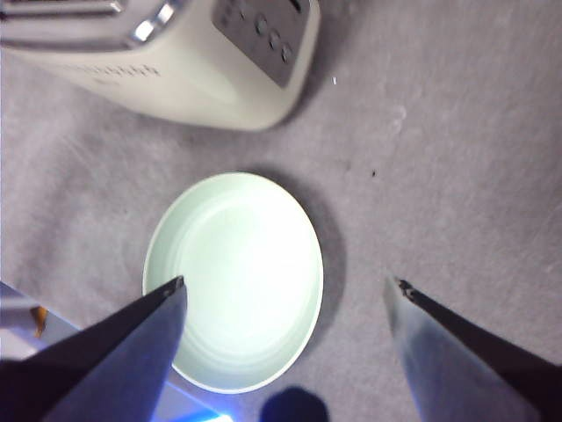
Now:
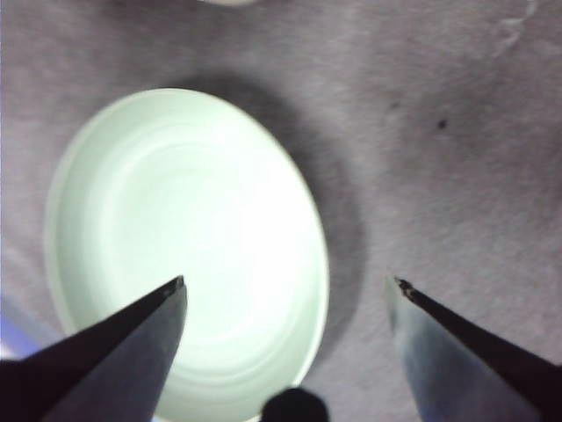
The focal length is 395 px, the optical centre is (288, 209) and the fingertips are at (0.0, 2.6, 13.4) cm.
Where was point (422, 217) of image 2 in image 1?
[372, 224]
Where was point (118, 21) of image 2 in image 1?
[190, 148]
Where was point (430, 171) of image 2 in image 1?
[372, 197]
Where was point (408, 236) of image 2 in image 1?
[367, 236]
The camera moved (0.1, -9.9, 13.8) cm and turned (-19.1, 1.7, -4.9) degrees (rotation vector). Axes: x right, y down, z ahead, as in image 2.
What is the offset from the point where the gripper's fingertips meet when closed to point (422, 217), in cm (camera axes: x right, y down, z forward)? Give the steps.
Match in image 1: (372, 224)
Lens distortion: small
Corrected for the turn = (372, 224) rotated by (19.1, -1.7, 4.9) degrees = (367, 96)
Shift in y = 96 - 217 = -121 px
Pixels from centre = 96 - 209 = -113 px
Depth = (focal length * move down - pixels from centre * move ahead) / shift = (395 * (-9.9) - (-113) * 13.8) / (-121) = (-3910.5 - (-1559.4)) / (-121) = -2351.1 / (-121) = 19.4 cm
Right of the camera = (x - centre x) * depth / focal length = (422 - 288) * 19.4 / 395 = 6.6 cm
Down from the camera = (y - centre y) * depth / focal length = (217 - 209) * 19.4 / 395 = 0.4 cm
Offset = (right, down, depth) - fingertips = (6.6, 0.4, 19.4) - (0.0, 2.6, 13.4) = (6.6, -2.2, 6.0) cm
If I closed now, would that point be between the fingertips? no
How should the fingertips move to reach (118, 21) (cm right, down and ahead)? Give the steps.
Match in image 1: (190, 148)
Lens distortion: small
Corrected for the turn = (190, 148) rotated by (19.1, -1.7, 4.9) degrees = (177, -11)
Shift in x = 177 - 118 = 59 px
Pixels from centre = 177 - 288 = -111 px
Depth = (focal length * move right - pixels from centre * move ahead) / shift = (395 * 0.1 - (-111) * 13.8) / 59 = (39.5 - (-1531.8)) / 59 = 1571.3 / 59 = 26.6 cm
Right of the camera = (x - centre x) * depth / focal length = (118 - 288) * 26.6 / 395 = -11.4 cm
Down from the camera = (y - centre y) * depth / focal length = (21 - 209) * 26.6 / 395 = -12.7 cm
Offset = (right, down, depth) - fingertips = (-11.4, -12.7, 26.6) - (0.0, 2.6, 13.4) = (-11.4, -15.3, 13.2) cm
If I closed now, would that point be between the fingertips? no
